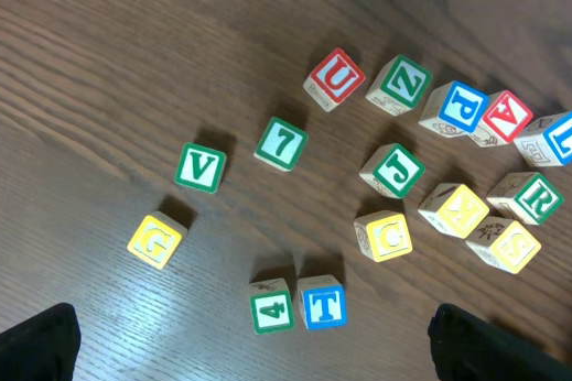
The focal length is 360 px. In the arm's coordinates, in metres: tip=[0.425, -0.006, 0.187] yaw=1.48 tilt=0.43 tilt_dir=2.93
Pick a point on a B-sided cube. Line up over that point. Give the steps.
B-sided cube: at (392, 171)
Where the gripper would land: (236, 232)
Error right in the picture ≈ 0.113 m
Error up in the picture ≈ 0.050 m
Picture right, in the arm's axes = (cos(yaw), sin(yaw)) = (cos(1.48), sin(1.48)) = (0.091, 0.996)
Picture up, in the arm's axes = (-sin(yaw), cos(yaw)) = (-0.996, 0.091)
Move = error right × picture right + error up × picture up = 0.113 × (0.091, 0.996) + 0.050 × (-0.996, 0.091) = (-0.040, 0.117) m
Target = tip + move = (0.425, -0.006) + (-0.040, 0.117) = (0.385, 0.111) m
Distance to move = √((-0.040)² + 0.117²) = 0.124 m
Lined up already (within 0.02 m)? 0.124 ≥ 0.02, so no
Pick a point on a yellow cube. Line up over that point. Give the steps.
Yellow cube: at (159, 235)
Where the gripper would land: (236, 232)
Error right in the picture ≈ -0.055 m
Error up in the picture ≈ 0.002 m
Picture right, in the arm's axes = (cos(yaw), sin(yaw)) = (cos(1.48), sin(1.48)) = (0.091, 0.996)
Picture up, in the arm's axes = (-sin(yaw), cos(yaw)) = (-0.996, 0.091)
Move = error right × picture right + error up × picture up = -0.055 × (0.091, 0.996) + 0.002 × (-0.996, 0.091) = (-0.007, -0.055) m
Target = tip + move = (0.425, -0.006) + (-0.007, -0.055) = (0.418, -0.061) m
Distance to move = √((-0.007)² + (-0.055)²) = 0.055 m
Lined up already (within 0.02 m)? 0.055 ≥ 0.02, so no
